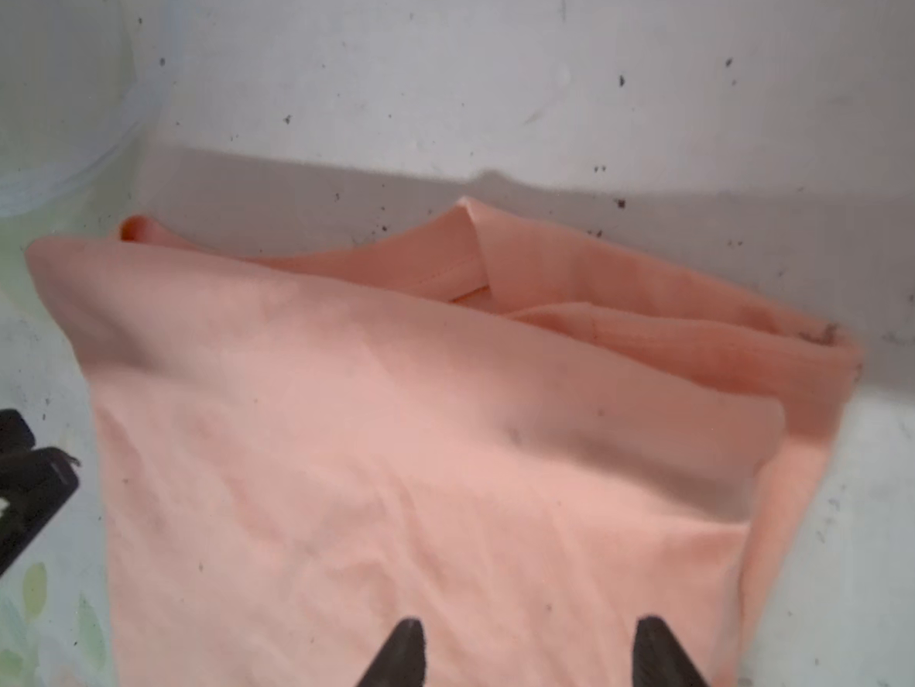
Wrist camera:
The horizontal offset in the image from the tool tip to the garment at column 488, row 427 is 8 mm to the left.
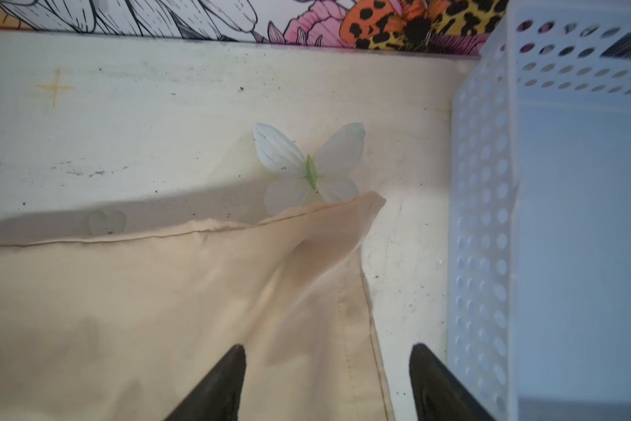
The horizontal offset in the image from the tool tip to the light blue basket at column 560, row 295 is 207 mm to the right.
